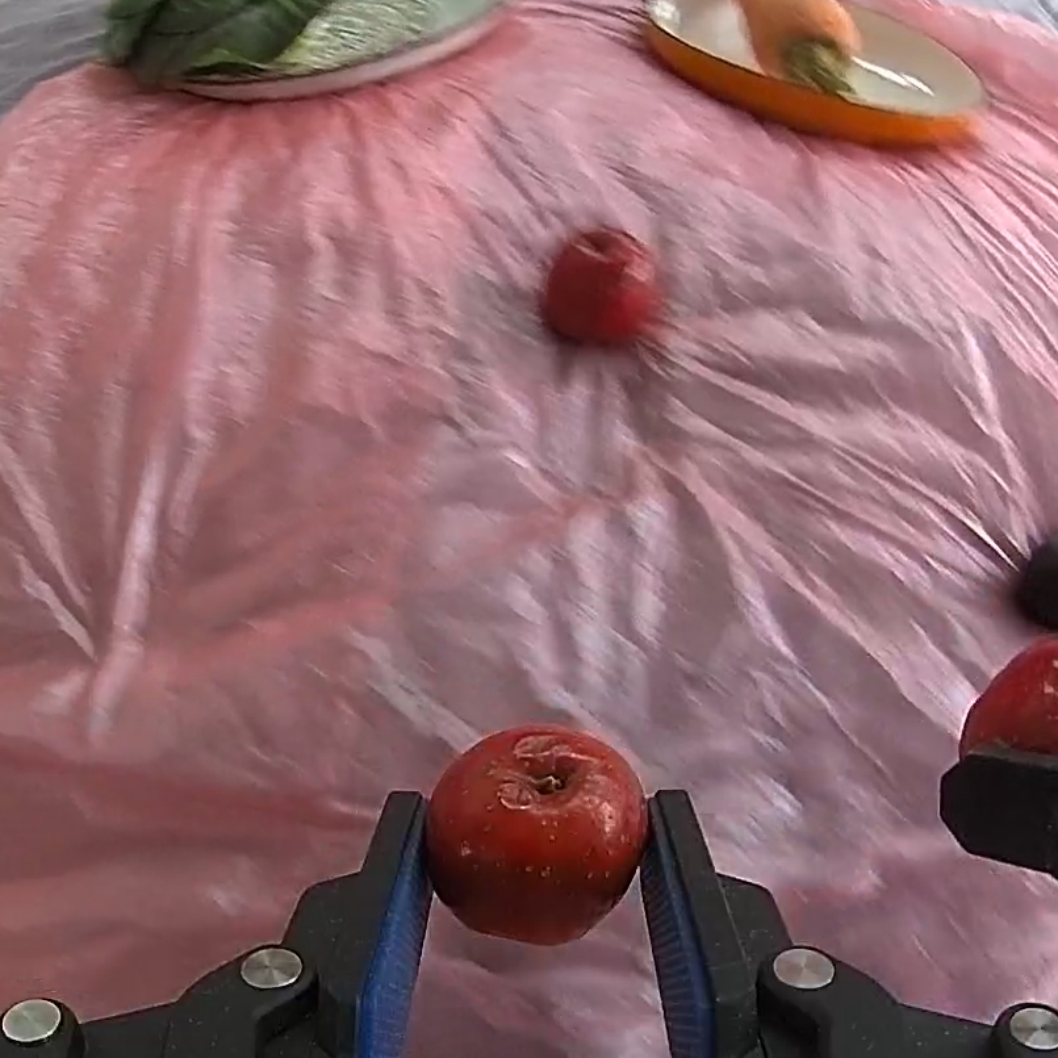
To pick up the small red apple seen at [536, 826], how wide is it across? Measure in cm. 2.9 cm
